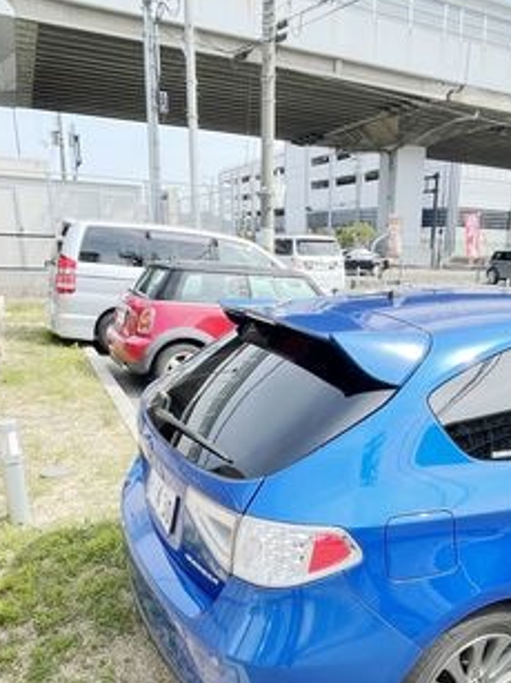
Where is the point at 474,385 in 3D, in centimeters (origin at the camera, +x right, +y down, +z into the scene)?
(71, 14, 209)

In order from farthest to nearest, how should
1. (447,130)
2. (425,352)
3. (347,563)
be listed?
(447,130) > (425,352) > (347,563)

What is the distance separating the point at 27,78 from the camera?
96.2 ft

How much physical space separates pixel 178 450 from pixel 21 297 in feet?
50.4

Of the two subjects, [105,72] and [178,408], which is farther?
[105,72]

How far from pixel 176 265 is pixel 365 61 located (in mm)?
21739

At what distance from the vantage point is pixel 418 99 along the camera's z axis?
28.4m

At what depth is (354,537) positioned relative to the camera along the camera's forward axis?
1.75 metres

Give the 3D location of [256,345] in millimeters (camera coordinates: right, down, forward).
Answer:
(16, 28, 2608)

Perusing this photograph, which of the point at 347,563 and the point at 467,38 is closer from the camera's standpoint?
the point at 347,563

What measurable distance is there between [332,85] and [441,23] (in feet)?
19.9

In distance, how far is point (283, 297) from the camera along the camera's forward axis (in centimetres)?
766

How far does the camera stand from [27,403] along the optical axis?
678 centimetres

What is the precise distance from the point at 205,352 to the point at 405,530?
4.52 feet

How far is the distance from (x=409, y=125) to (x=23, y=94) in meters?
17.3

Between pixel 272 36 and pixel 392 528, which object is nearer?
pixel 392 528

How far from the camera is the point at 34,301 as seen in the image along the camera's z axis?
52.9 feet

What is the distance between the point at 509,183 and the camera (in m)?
65.9

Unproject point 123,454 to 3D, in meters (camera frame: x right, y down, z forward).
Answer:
(-0.98, 0.89, 5.23)

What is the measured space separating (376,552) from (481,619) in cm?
51

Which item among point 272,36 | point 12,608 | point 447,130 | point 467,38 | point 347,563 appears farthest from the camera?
point 447,130

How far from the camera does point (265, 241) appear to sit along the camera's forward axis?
1512 centimetres

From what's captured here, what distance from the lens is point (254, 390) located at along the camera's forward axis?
233cm
